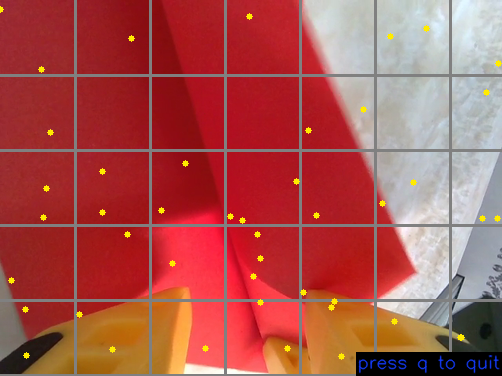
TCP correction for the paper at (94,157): Left: 39 mm, then up: 46 mm
